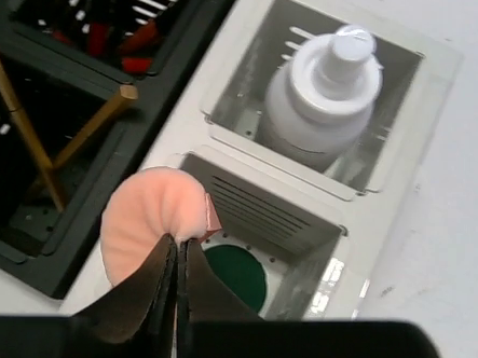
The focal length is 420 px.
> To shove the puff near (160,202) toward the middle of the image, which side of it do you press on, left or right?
Left
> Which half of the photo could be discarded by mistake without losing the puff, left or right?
Right
